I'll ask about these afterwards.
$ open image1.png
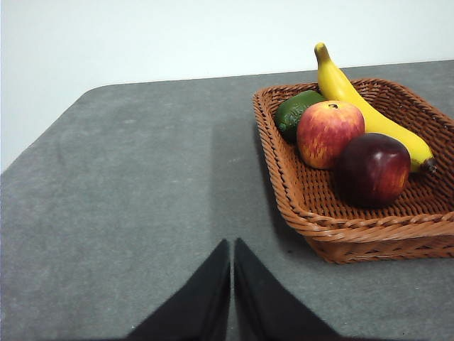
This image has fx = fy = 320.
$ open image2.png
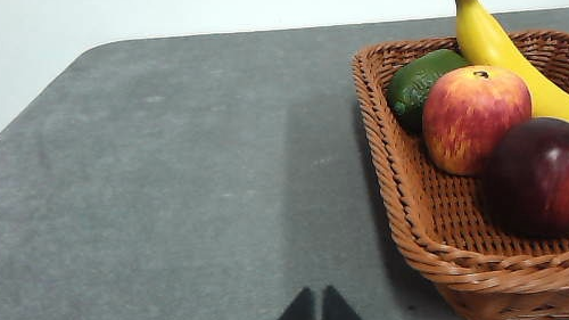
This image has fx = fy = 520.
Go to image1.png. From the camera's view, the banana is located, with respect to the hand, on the right.
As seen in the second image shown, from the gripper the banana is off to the right.
